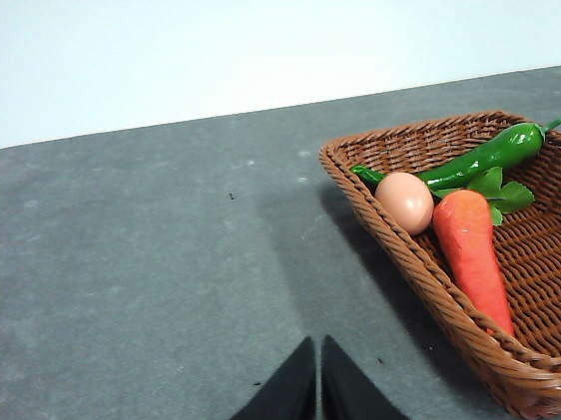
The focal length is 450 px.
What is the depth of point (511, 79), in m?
0.751
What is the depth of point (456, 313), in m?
0.215
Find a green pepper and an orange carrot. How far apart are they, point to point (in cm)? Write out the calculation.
Green pepper: at (516, 144), depth ≈ 38.5 cm
Orange carrot: at (463, 224), depth ≈ 30.7 cm
Gap across the image ≈ 9.9 cm
Depth gap = 38.5 − 30.7 = 7.8 cm
Total distance = √(gap across the image² + depth gap²) = √(9.9² + 7.8²) = 12.6 cm
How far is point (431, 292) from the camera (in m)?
0.233
